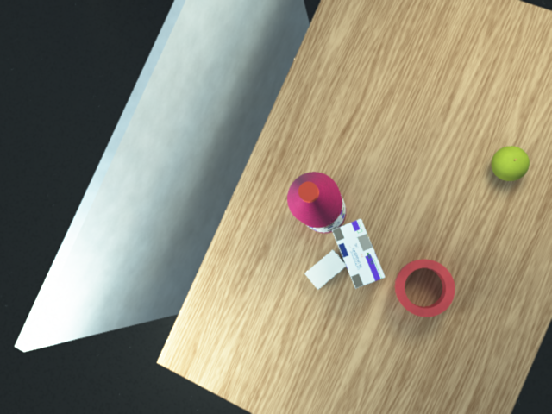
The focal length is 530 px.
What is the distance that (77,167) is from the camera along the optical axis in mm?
1900

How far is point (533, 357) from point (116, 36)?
5.479 ft

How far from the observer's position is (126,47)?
192.0 centimetres

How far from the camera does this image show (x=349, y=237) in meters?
1.015

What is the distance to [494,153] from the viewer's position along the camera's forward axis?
103.4cm

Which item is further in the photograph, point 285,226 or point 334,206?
point 285,226

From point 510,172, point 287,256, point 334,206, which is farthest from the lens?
point 287,256

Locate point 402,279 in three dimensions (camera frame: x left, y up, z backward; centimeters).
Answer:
(-24.1, -13.9, -102.1)

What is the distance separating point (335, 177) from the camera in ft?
3.652

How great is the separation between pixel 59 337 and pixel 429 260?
72.3 cm

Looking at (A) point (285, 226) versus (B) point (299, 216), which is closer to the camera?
(B) point (299, 216)

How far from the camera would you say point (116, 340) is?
1804 mm

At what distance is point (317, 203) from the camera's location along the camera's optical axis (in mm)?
831

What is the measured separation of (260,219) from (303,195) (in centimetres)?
33.7

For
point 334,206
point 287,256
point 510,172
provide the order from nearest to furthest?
1. point 334,206
2. point 510,172
3. point 287,256

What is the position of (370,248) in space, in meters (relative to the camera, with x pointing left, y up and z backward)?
(-0.178, -0.079, -1.006)

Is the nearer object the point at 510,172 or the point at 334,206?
the point at 334,206

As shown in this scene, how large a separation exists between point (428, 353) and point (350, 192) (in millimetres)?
351

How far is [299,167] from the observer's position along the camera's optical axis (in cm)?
112.9

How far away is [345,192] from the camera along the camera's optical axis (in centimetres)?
110.6

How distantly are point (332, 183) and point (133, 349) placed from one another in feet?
3.935

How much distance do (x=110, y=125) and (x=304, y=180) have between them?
1.242 m

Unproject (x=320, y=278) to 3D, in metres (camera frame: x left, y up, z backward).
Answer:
(-0.089, -0.142, -1.068)
